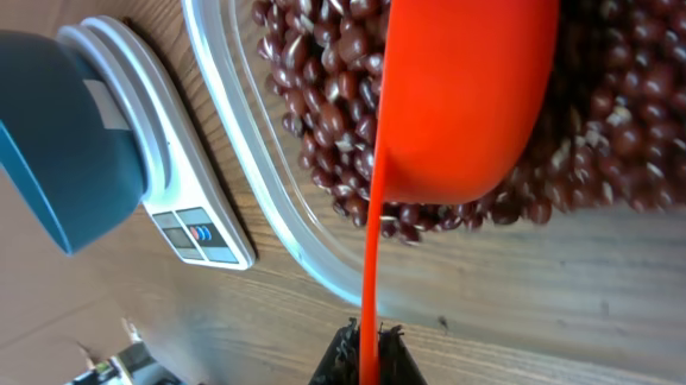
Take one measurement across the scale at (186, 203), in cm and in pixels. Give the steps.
True size ≈ 21.3 cm
Edges: (92, 18), (223, 268)
Size in the image = √((223 - 92)² + (268 - 18)²) = 282 px
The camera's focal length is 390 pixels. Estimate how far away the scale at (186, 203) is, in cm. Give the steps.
Depth = focal length · true size / size in the image = 390 · 21.3 / 282 = 29.5 cm
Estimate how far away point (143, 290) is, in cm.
70.6
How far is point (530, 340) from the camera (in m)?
0.17
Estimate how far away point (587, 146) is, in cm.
9.5
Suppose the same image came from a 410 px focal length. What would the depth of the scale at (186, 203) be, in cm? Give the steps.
Depth = focal length · true size / size in the image = 410 · 21.3 / 282 = 31.0 cm
